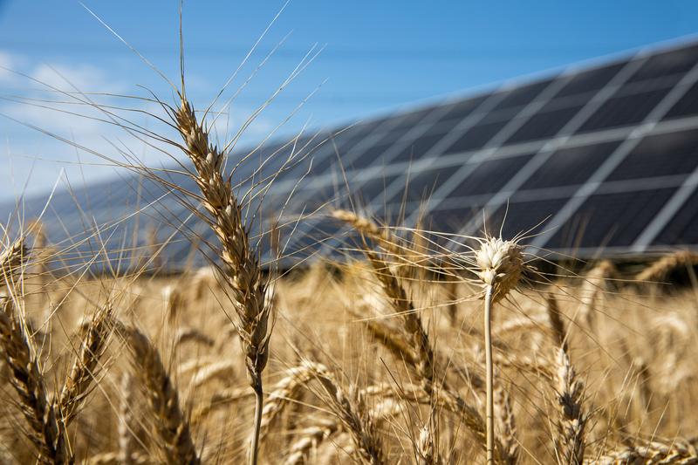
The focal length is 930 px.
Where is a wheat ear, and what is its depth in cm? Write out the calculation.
Pixel: (397, 297)
Opposite edges: (350, 212), (432, 388)
Apparent span = sqrt((432 - 350)^2 + (388 - 212)^2) = 194 px
Actual span: about 9.2 cm
Depth = focal length * actual span / apparent span = 930 * 9.2 / 194 = 44.1 cm
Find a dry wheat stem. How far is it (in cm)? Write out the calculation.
Pixel: (496, 288)
Opposite edges: (488, 462), (500, 239)
Apparent span = sqrt((500 - 488)^2 + (462 - 239)^2) = 223 px
Actual span: about 8.5 cm
Depth = focal length * actual span / apparent span = 930 * 8.5 / 223 = 35.4 cm
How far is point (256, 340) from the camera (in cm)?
35.5
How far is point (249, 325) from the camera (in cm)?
35.5
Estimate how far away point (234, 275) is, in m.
0.35
